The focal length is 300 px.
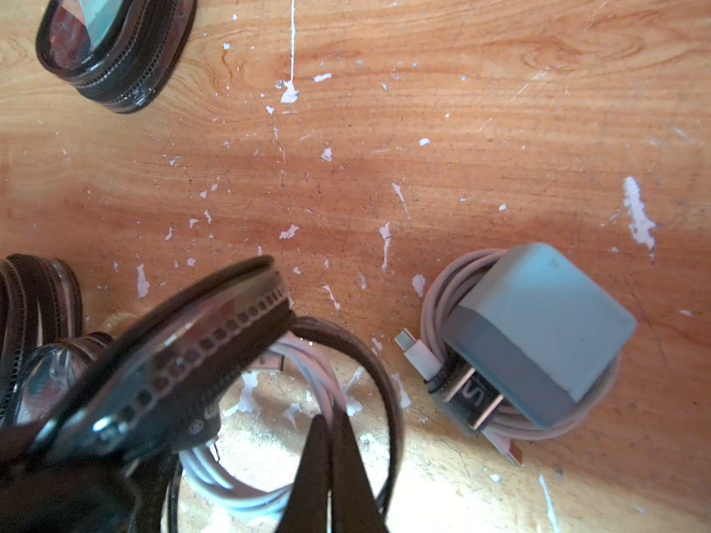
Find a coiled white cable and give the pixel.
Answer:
[237,489]

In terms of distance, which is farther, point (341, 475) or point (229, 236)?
point (229, 236)

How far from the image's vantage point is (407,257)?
5.82 inches

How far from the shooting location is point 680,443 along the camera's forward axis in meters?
0.124

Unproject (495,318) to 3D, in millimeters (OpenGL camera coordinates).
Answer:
(46, -16, -105)

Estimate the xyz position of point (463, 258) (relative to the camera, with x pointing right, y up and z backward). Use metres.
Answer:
(0.047, 0.003, -0.135)

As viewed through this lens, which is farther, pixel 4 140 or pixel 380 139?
pixel 4 140

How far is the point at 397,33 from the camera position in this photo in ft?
0.525

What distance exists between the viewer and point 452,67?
6.01 inches

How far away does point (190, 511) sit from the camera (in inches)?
6.15

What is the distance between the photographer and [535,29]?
0.480 feet

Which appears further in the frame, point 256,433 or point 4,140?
point 4,140

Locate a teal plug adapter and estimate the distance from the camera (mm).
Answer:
(537, 332), 104 mm

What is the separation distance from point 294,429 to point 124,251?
0.151 m

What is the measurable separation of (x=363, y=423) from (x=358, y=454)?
73 millimetres

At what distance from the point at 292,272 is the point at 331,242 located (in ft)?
0.085

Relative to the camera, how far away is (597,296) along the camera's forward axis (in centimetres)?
10.4

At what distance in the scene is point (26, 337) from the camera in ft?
0.511

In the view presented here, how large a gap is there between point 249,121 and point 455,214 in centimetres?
12.8
